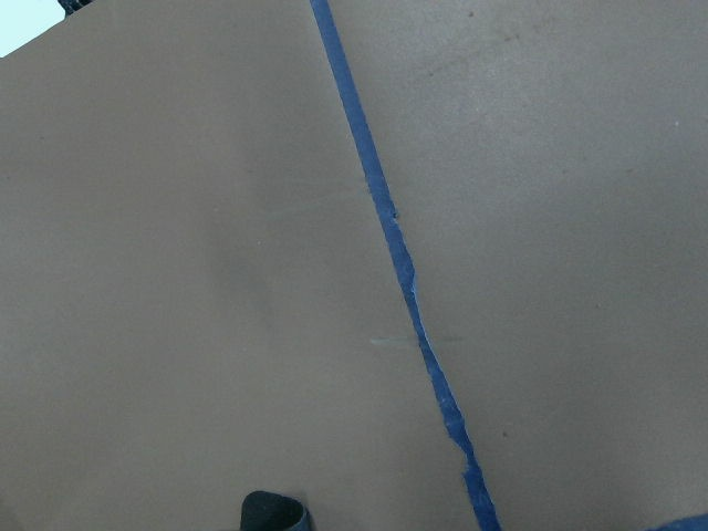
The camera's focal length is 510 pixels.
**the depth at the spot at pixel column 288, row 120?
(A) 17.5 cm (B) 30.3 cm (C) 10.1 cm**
B

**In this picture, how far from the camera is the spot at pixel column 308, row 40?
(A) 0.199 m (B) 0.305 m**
B

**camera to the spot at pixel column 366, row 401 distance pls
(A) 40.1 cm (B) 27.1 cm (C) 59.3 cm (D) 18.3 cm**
B

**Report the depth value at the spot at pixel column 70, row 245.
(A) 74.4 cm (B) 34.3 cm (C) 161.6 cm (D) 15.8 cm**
B

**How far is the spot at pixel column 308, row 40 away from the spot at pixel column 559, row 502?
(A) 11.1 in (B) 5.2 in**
A

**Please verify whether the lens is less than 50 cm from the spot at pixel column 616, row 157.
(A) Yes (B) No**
A

